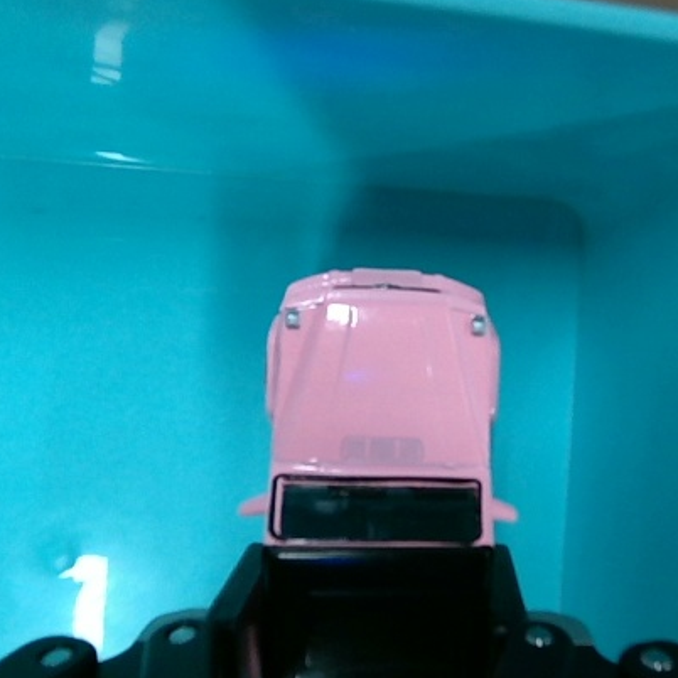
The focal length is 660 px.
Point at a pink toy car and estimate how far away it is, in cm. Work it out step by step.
Pixel: (380, 356)
Edges: (378, 270), (378, 545)
Apparent size = 545 - 270 = 275 px
Actual size: about 5.8 cm
Depth = focal length * actual size / apparent size = 660 * 5.8 / 275 = 13.9 cm
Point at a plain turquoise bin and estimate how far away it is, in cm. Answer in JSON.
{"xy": [140, 134], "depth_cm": 17.0}
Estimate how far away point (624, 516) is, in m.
0.206
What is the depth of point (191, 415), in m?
0.198
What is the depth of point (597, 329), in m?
0.216
